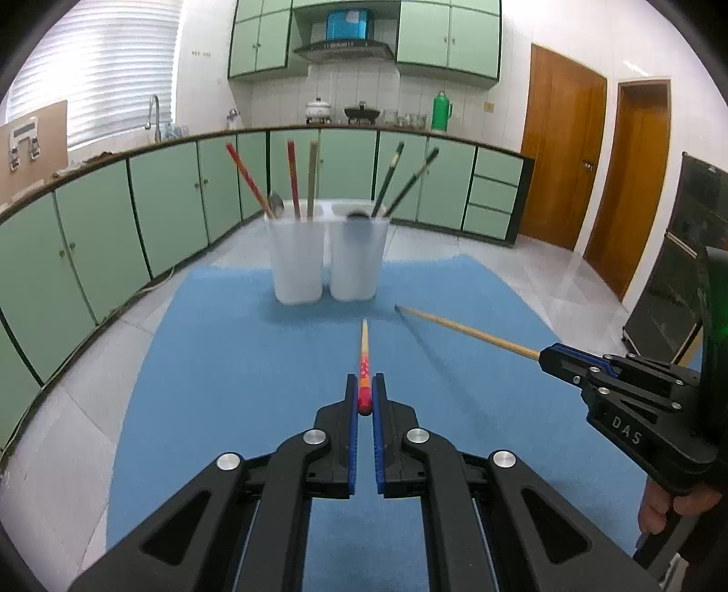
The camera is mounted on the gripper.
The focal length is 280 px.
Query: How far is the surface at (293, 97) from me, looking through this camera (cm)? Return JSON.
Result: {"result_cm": 209.1}
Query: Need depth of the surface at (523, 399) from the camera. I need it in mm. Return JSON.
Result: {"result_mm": 258}
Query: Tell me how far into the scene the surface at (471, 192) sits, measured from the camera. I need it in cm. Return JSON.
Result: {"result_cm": 184.6}
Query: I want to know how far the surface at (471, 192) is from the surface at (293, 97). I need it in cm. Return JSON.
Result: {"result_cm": 194.6}
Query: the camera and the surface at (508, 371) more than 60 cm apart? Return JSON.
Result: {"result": false}
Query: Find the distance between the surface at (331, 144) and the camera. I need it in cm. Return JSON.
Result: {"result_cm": 187.2}
